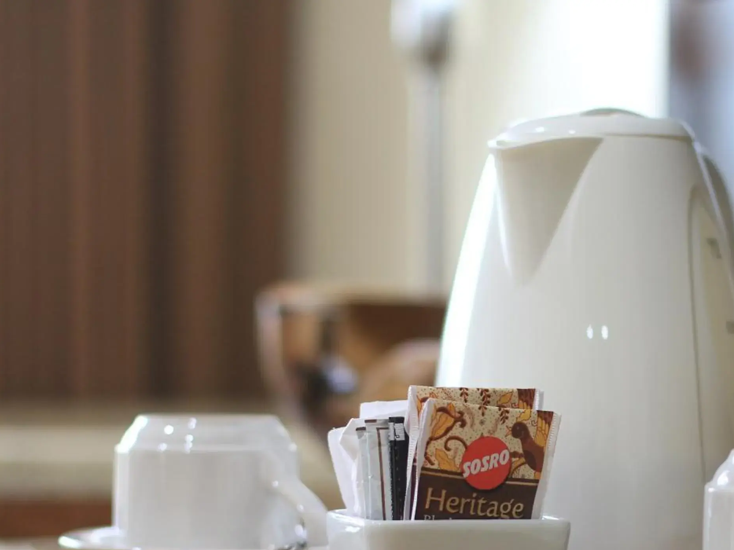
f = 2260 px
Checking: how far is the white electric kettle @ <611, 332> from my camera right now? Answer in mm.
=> I'd say 1021 mm.
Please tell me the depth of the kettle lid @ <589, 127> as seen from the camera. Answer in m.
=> The kettle lid @ <589, 127> sits about 1.040 m away.
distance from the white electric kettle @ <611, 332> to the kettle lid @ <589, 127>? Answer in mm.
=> My estimate is 97 mm.
